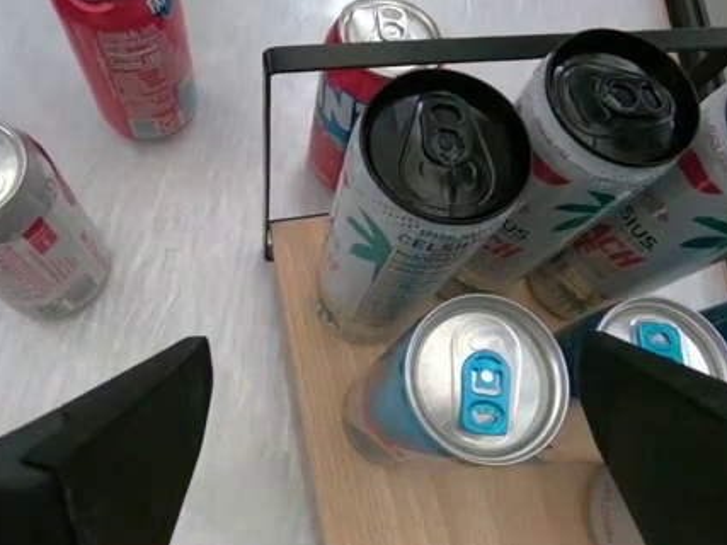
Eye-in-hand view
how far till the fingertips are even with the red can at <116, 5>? 20.3 centimetres.
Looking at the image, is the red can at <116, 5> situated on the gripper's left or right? Left.
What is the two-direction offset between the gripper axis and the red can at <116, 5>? Left 11.9 centimetres / up 8.5 centimetres.
